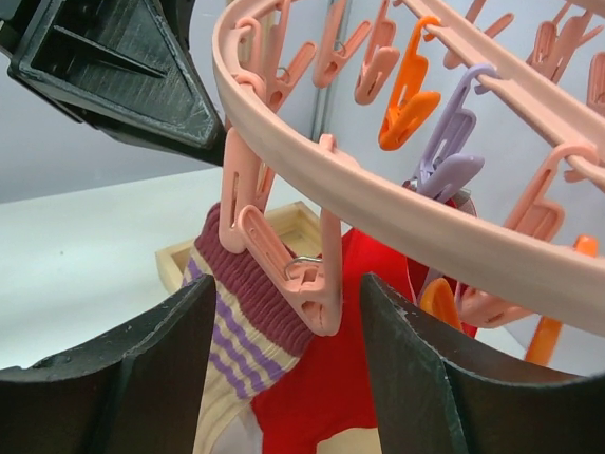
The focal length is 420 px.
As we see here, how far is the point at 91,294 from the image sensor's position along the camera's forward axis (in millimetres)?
536

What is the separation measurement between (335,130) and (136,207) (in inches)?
16.99

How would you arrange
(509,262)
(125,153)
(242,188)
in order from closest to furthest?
(509,262) → (242,188) → (125,153)

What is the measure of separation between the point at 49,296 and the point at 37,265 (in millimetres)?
63

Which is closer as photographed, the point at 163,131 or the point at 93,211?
the point at 163,131

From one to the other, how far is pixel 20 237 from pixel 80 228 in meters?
0.081

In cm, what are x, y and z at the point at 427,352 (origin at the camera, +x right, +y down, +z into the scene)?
(2.6, 2.6, 8.5)

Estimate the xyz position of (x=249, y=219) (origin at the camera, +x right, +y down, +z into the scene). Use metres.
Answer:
(-0.020, -0.003, 0.156)

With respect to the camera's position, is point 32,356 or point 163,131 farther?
point 32,356

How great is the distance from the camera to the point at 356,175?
102mm

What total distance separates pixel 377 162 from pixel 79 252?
52.3 centimetres

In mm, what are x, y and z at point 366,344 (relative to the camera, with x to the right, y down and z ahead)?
(21, 39, 137)

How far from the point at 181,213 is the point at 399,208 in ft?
2.027

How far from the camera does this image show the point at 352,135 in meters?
0.830

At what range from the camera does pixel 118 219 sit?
647mm

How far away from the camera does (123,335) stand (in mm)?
89

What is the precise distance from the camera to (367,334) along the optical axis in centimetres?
13.6

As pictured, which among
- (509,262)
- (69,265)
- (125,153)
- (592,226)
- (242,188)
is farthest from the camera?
(125,153)

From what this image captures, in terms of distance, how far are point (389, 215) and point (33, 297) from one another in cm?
56.5

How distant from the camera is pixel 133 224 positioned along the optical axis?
643mm

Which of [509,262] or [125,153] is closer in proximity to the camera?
[509,262]

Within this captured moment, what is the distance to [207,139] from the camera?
0.563 ft

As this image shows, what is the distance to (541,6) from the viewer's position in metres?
0.447
